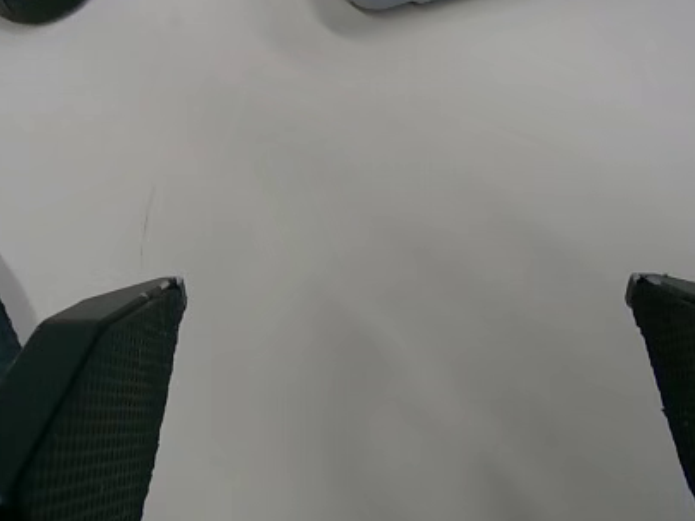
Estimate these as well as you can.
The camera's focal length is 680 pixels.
Prompt: Where along the depth axis is the spot at <410, 269>, counting from the camera?
A) 0.171 m
B) 0.264 m
C) 0.628 m
D) 0.407 m
Response: A

Prompt: Out of the spot at <160, 401> and the spot at <350, 247>, which is closer in?
A) the spot at <160, 401>
B) the spot at <350, 247>
Response: A

Prompt: Tell me how far into the scene the spot at <386, 453> sits, measured from the camera.
A) 0.036 m
B) 0.074 m
C) 0.151 m
D) 0.309 m
Response: C

Prompt: nearer the camera? the spot at <443, 263> or the spot at <579, 19>
A) the spot at <579, 19>
B) the spot at <443, 263>
Response: B

Prompt: For the log: distance between the spot at <459, 40> and the spot at <386, 453>?
A) 0.058 m
B) 0.122 m
Response: B

